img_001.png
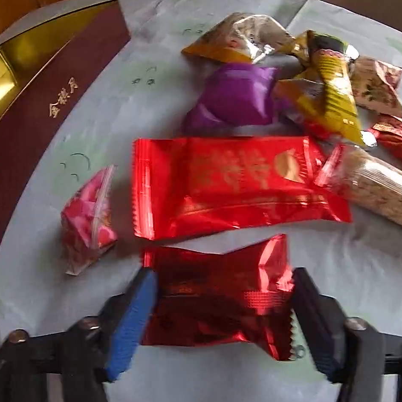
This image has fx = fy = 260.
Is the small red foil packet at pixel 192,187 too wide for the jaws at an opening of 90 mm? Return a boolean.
false
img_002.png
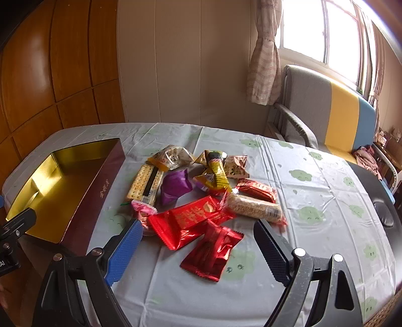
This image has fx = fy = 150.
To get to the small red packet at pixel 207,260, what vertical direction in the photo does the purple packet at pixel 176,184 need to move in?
down
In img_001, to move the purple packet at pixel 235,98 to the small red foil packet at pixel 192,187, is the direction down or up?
down
